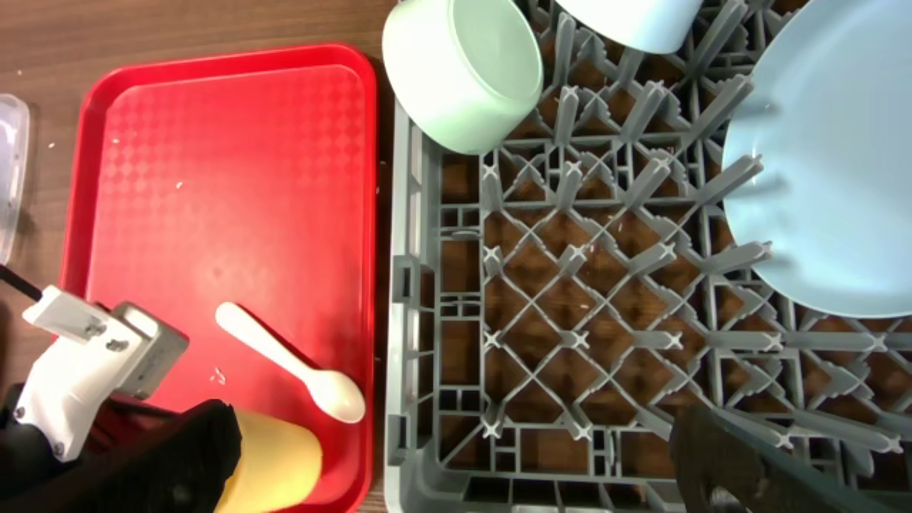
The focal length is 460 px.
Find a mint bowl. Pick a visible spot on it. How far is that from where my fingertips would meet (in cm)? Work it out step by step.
Where the fingertips would meet: pixel (450, 425), depth ~ 9.5 cm
Mint bowl: pixel (463, 71), depth ~ 27.6 cm
Ahead = object depth - fingertip depth = 27.6 - 9.5 = 18.1 cm
Right of the fingertips ~ 0.8 cm
Down from the fingertips ~ -14.5 cm
Distance = sqrt(ahead**2 + right**2 + down**2) = sqrt(18.1**2 + 0.8**2 + (-14.5)**2) = 23.2 cm
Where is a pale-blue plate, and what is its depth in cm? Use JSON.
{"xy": [841, 170], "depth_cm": 27.6}
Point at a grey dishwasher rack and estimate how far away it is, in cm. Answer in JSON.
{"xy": [572, 328], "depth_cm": 35.7}
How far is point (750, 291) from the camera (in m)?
0.323
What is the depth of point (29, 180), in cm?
46.2
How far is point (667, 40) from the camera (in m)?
0.307
